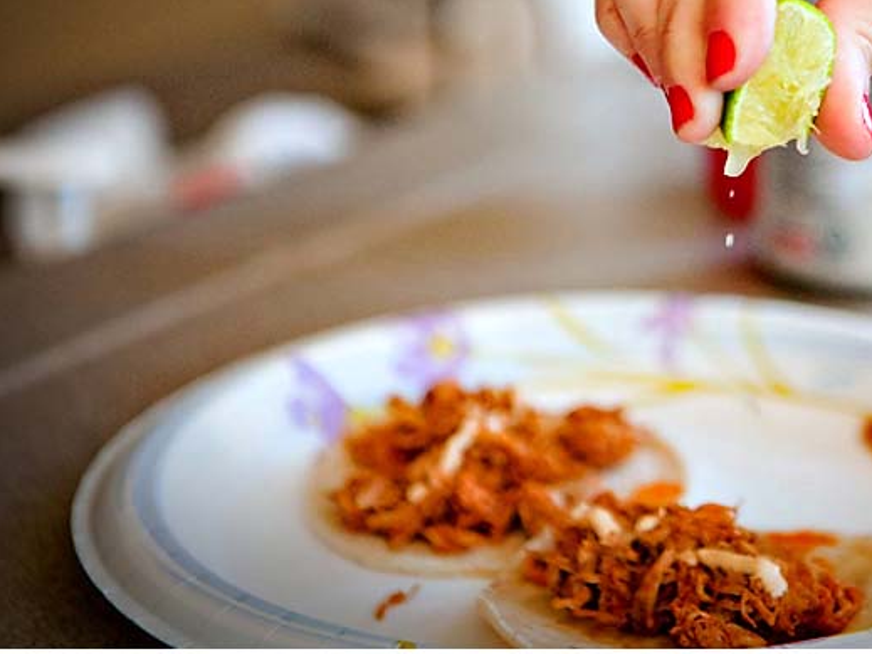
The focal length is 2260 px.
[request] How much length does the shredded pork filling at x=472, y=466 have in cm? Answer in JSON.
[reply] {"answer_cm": 8.3}
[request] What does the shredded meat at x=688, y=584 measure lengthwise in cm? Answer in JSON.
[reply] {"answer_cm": 7.9}
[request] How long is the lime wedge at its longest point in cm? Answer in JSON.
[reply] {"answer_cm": 4.3}
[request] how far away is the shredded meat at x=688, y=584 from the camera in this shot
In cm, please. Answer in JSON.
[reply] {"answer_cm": 52.8}
